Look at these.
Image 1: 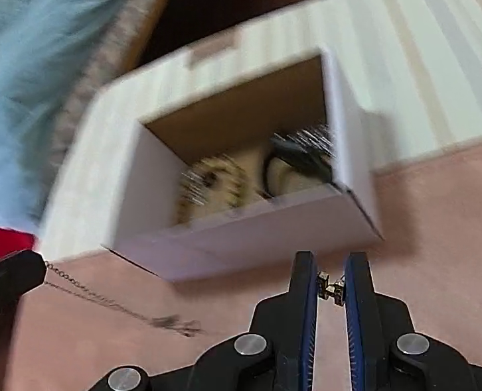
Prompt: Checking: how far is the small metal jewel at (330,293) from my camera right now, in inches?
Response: 5.0

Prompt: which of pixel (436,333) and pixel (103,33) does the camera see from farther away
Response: pixel (103,33)

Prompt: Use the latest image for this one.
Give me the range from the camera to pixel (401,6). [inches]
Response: 14.1

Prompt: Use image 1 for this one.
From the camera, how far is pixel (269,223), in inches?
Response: 9.4

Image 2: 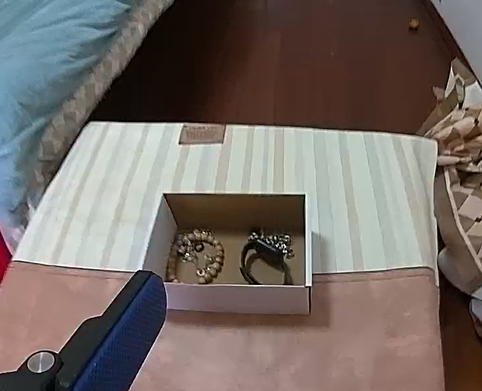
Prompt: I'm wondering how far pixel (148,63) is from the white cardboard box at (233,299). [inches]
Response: 59.3

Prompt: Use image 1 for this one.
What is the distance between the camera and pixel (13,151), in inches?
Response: 21.0

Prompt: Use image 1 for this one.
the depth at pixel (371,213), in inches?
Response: 9.5

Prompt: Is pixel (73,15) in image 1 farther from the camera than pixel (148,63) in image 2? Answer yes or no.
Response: No

